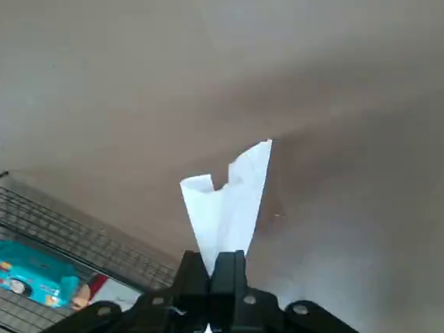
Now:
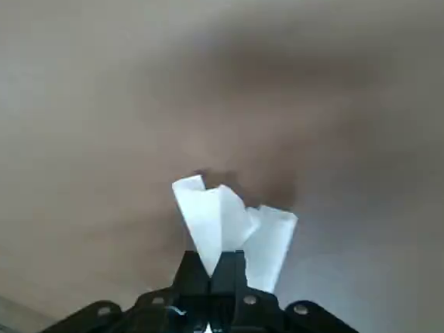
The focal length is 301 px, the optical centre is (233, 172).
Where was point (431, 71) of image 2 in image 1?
[389, 65]
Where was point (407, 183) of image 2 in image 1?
[381, 129]
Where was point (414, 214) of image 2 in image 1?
[386, 149]
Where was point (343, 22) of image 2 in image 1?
[345, 40]
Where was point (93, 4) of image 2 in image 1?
[213, 28]
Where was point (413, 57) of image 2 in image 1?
[380, 58]
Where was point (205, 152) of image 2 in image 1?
[266, 112]
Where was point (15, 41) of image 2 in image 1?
[163, 48]
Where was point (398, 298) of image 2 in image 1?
[379, 208]
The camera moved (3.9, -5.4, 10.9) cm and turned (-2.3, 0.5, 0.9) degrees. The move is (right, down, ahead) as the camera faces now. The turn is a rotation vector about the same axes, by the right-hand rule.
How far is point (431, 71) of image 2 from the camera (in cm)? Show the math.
Same point in image 1: (389, 65)
Lens distortion: small
With the camera's turn undone = (389, 65) rotated by (2.3, -0.5, -0.9) degrees = (386, 49)
Parallax in x = 386 - 431 = -45 px
Pixels from centre = 386 - 233 = 153 px
Depth = (focal length × move right - pixels from centre × move ahead) / parallax = (301 × 3.9 - 153 × 10.9) / (-45) = (1173.9 - 1667.7) / (-45) = -493.8 / (-45) = 11.0 cm
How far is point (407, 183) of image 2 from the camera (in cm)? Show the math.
Same point in image 1: (381, 129)
Lens distortion: small
With the camera's turn undone = (381, 129) rotated by (2.3, -0.5, -0.9) degrees = (378, 114)
Parallax in y = 114 - 183 = -69 px
Pixels from centre = 114 - 172 = -58 px
Depth = (focal length × move down - pixels from centre × move ahead) / parallax = (301 × (-5.4) - (-58) × 10.9) / (-69) = (-1625.4 - (-632.2)) / (-69) = -993.2 / (-69) = 14.4 cm
